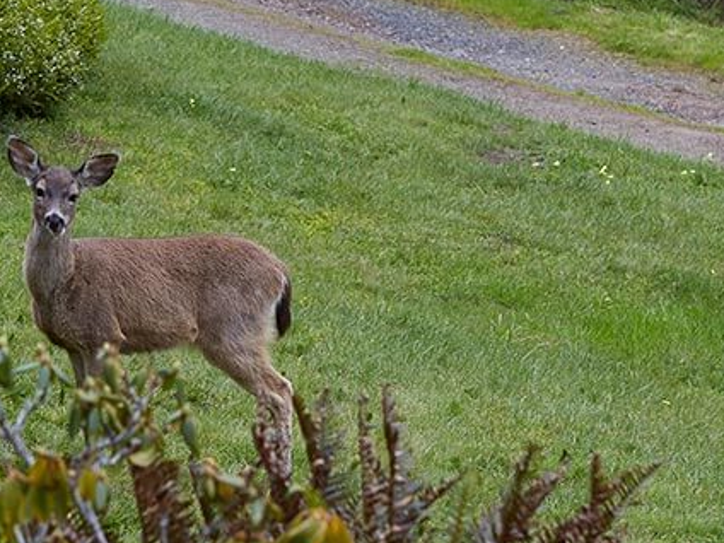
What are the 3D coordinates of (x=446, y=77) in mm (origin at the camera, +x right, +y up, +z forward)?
(707, 1637, 19949)

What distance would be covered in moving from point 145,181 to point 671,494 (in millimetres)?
5024

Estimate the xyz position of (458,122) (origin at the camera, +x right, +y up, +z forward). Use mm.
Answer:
(700, 1095, 17323)

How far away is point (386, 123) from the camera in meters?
16.8

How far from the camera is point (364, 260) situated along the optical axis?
42.5 feet

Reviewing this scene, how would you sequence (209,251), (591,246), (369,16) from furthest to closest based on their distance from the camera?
(369,16) > (591,246) > (209,251)

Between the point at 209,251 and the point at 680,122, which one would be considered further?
the point at 680,122

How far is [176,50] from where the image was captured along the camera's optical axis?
17987 mm

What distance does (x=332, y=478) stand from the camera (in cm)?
522

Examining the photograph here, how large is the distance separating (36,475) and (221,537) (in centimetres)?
67

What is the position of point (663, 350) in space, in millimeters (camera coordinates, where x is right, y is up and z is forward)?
(1514, -399, 12112)

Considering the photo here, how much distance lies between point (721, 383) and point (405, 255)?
2.19 metres

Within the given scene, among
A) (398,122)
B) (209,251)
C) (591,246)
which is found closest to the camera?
(209,251)

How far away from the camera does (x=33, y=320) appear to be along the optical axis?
10.1 m

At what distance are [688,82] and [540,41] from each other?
5.81 ft

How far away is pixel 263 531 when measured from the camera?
4350mm

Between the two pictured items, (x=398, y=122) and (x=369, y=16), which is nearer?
(x=398, y=122)

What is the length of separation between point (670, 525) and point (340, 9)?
14461 millimetres

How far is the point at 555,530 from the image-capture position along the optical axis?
17.6 ft

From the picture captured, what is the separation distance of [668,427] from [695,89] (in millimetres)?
10788

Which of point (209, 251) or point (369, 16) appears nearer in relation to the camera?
point (209, 251)

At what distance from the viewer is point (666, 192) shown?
16.1 metres

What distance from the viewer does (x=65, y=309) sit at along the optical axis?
29.1 feet
